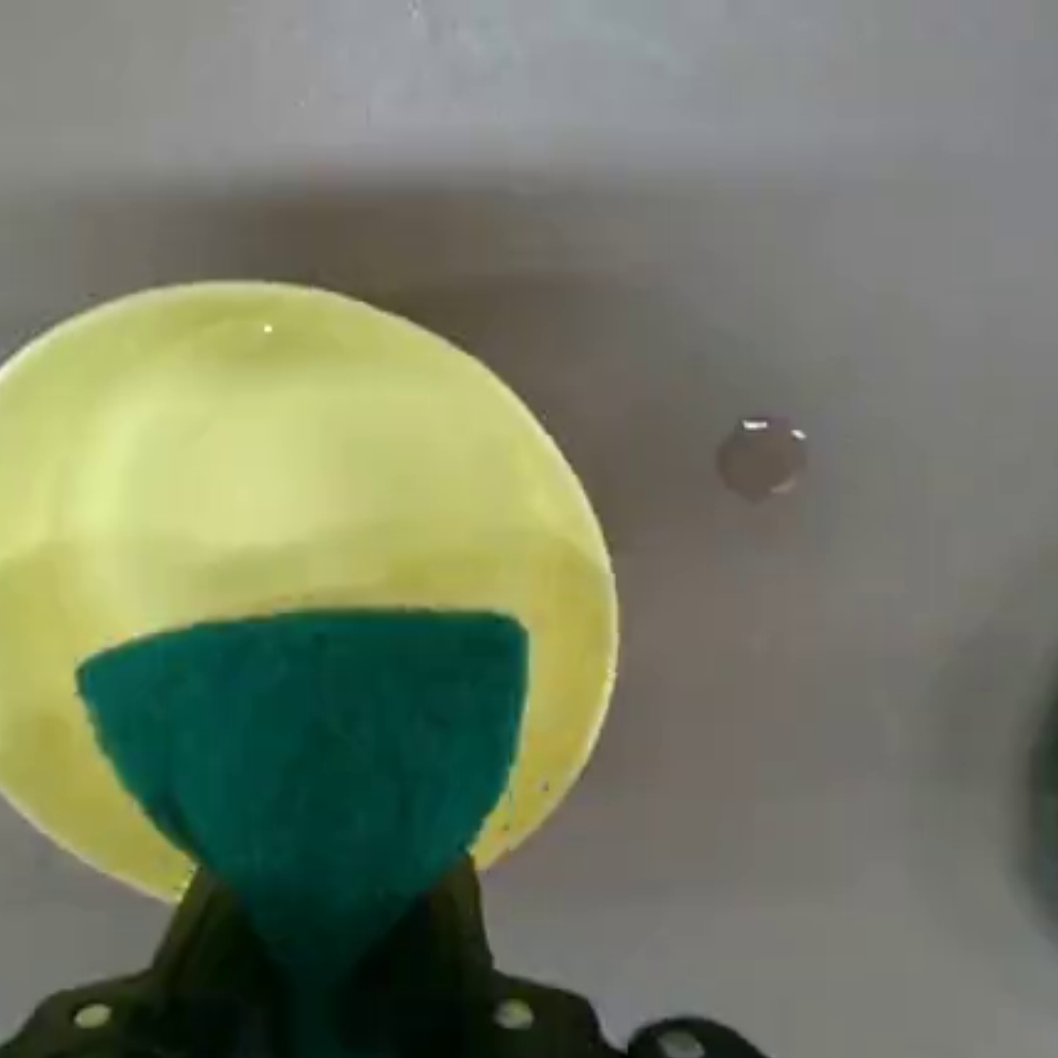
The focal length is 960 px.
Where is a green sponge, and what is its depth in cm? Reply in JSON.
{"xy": [322, 752], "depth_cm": 12.9}
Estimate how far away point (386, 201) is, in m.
0.174
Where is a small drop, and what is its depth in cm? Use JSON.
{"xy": [762, 458], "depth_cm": 19.0}
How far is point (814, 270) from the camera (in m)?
0.175
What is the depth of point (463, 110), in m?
0.167
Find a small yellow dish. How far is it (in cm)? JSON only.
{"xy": [189, 456], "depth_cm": 18.7}
